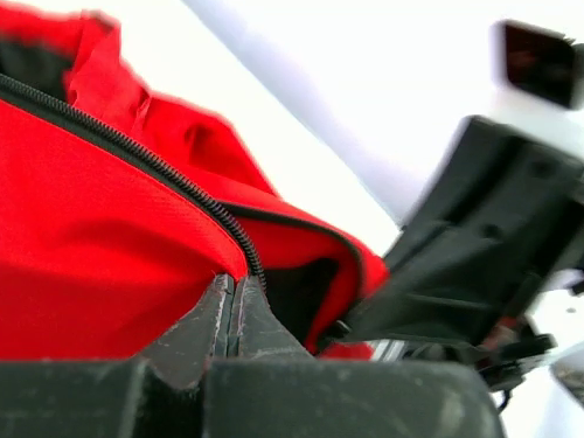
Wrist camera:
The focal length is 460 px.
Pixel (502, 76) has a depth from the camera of 23.1 cm.
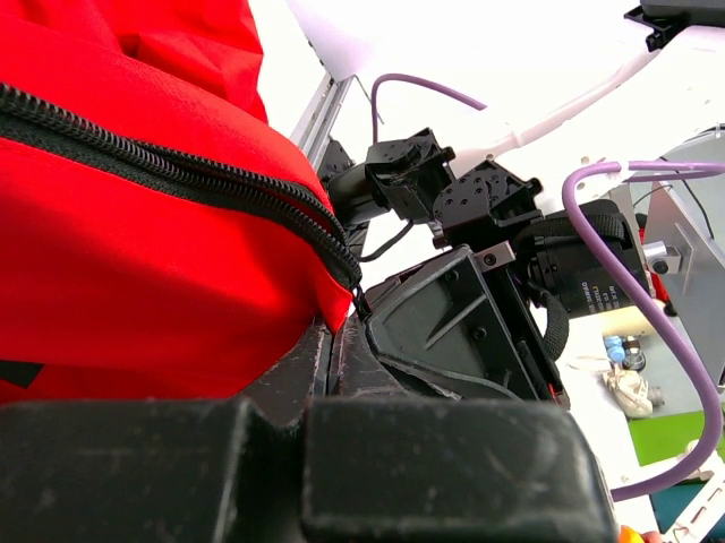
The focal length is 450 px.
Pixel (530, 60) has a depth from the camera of 65.0 cm.
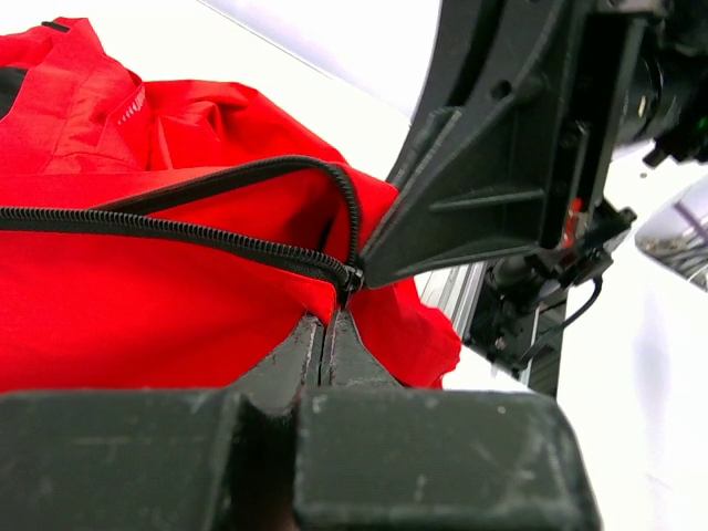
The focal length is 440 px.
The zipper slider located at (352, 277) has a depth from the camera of 14.7 cm.
